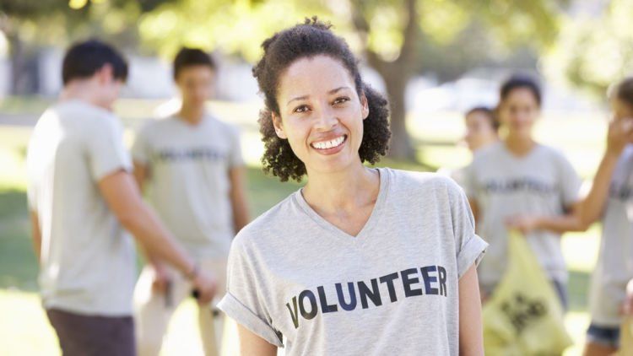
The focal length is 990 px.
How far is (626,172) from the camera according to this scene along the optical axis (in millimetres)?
5379

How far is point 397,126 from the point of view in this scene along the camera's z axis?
26625 mm

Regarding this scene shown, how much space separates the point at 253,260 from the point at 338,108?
0.51 metres

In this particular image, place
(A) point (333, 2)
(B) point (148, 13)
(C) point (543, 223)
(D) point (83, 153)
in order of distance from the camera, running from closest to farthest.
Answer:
(D) point (83, 153)
(C) point (543, 223)
(B) point (148, 13)
(A) point (333, 2)

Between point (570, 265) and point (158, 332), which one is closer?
point (158, 332)

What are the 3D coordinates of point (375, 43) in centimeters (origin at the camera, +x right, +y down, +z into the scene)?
(168, -385, 2825)

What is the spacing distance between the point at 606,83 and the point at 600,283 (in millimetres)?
26850

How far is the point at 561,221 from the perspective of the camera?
5.82 m

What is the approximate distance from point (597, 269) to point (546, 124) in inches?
1826

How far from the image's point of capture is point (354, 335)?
2744 mm

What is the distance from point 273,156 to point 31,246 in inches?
452

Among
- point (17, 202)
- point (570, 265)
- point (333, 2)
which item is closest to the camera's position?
point (570, 265)

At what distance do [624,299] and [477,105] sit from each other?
255 cm

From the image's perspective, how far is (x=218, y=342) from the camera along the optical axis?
20.5 ft

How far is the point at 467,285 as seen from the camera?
288 centimetres

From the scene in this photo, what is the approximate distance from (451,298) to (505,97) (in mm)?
3676

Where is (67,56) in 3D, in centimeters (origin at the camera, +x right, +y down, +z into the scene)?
(-129, -63, 512)

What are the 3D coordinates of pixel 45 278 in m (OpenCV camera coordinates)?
(-1.33, 0.49, 4.83)

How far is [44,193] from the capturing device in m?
4.84

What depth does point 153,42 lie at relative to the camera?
96.8ft

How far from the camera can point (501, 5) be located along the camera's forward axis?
2444 cm

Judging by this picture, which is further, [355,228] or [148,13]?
[148,13]
